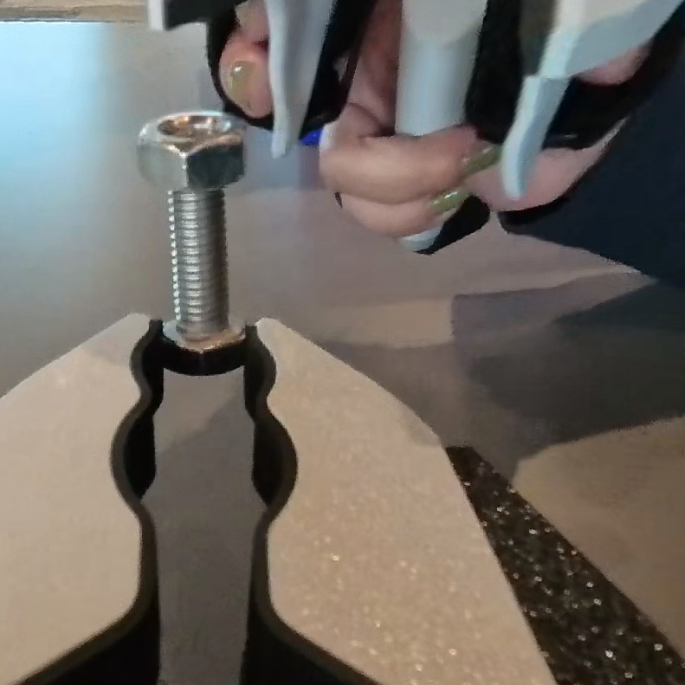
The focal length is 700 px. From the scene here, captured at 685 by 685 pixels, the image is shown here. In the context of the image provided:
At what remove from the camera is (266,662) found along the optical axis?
71 mm

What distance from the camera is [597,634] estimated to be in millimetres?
76

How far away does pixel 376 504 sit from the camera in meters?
0.087

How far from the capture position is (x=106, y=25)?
25.16 inches

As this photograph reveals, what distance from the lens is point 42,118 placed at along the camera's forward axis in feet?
1.490

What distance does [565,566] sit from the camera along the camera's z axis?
8.3 centimetres
